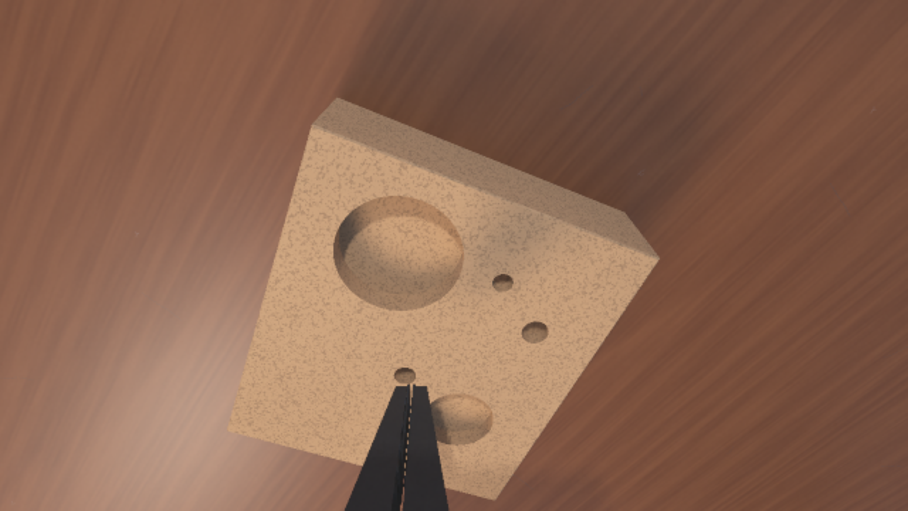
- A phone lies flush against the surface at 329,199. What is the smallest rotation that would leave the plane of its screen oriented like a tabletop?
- 0 deg
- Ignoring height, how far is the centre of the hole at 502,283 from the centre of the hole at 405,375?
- 0.044 m
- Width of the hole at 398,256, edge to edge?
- 0.035 m
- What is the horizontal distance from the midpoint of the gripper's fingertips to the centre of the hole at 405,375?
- 0.013 m
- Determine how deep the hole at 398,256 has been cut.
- 0.009 m
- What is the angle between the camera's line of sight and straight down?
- 28 deg
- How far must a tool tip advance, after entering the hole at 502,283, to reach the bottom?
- 0.005 m
